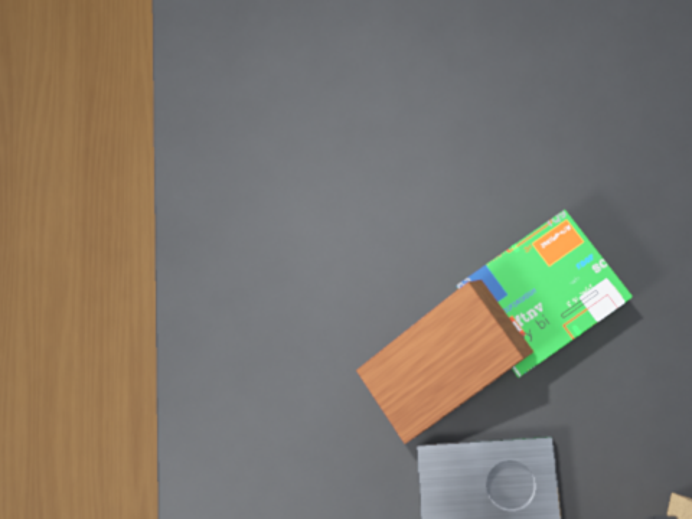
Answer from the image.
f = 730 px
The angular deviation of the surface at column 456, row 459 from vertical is 90 degrees.
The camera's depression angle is 74 degrees.
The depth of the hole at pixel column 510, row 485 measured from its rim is 1.0 centimeters.
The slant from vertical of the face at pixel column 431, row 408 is 68 degrees.
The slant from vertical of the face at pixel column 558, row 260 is 90 degrees.
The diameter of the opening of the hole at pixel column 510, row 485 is 2.9 centimeters.
